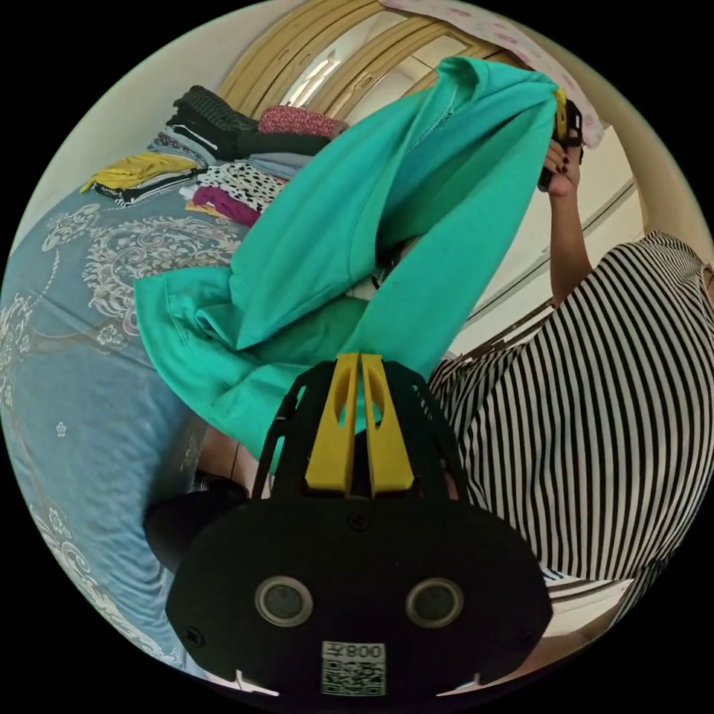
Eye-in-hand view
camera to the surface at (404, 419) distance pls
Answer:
83 mm
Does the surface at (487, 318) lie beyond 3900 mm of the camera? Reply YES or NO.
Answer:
NO
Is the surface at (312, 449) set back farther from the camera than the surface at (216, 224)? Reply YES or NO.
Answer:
NO
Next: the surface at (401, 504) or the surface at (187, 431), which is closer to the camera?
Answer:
the surface at (401, 504)
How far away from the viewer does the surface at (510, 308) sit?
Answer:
1410 mm
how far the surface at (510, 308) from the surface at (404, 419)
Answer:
1866 mm
